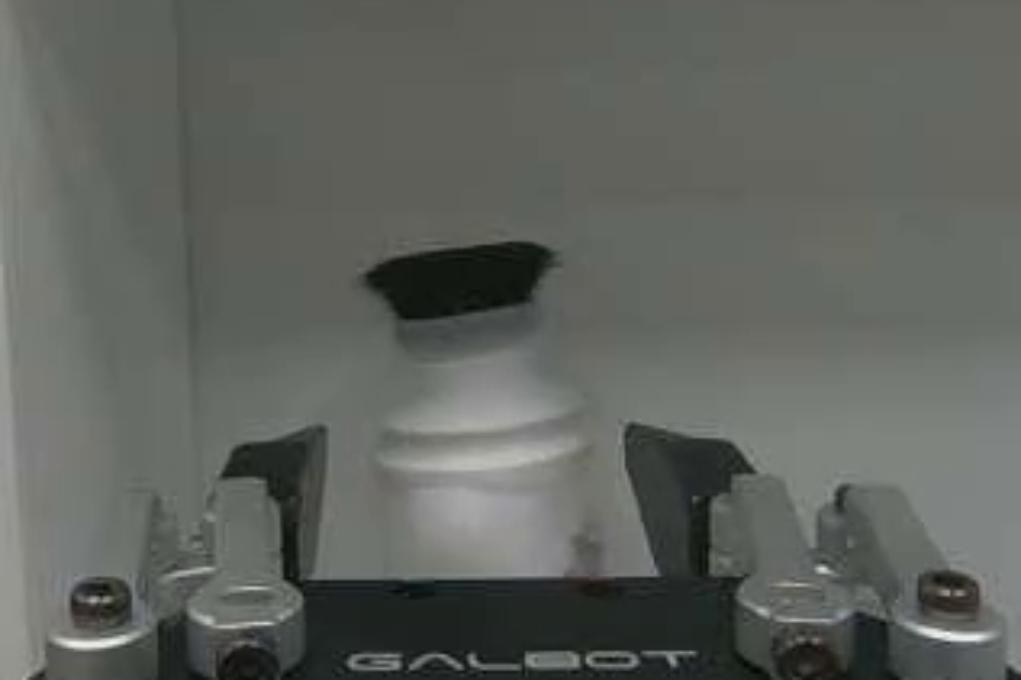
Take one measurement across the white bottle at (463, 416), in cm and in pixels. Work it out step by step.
Physical size ~ 3.3 cm
Opposite edges: (384, 425), (583, 403)
Size in pixels = sqrt((583 - 384)**2 + (425 - 403)**2) = 200 px
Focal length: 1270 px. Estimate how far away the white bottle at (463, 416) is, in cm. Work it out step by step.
Distance from the camera = focal length * physical size / size in pixels = 1270 * 3.3 / 200 = 21.0 cm
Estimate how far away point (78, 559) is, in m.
0.196
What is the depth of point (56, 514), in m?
0.189
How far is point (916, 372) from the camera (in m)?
0.260
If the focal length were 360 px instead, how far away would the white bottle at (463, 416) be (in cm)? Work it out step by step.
Distance from the camera = focal length * physical size / size in pixels = 360 * 3.3 / 200 = 5.9 cm
